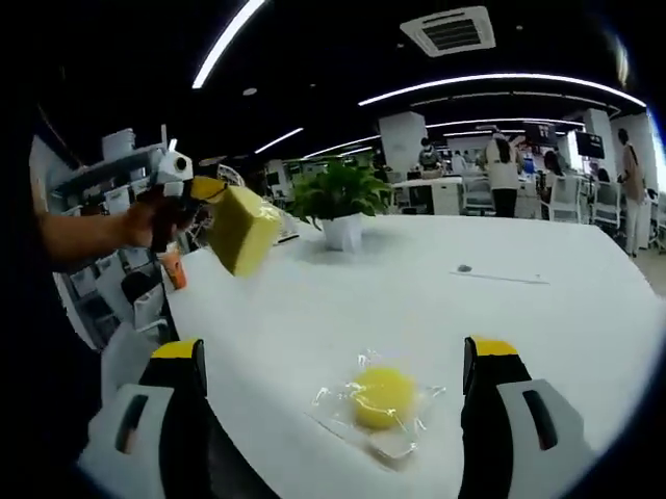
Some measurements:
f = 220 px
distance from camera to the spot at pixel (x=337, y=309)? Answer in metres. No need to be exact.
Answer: 0.47 m, roughly.
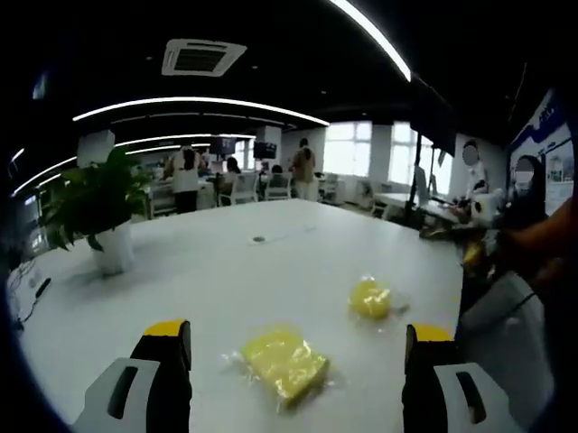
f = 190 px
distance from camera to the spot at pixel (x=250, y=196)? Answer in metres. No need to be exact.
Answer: 2.81 m, roughly.
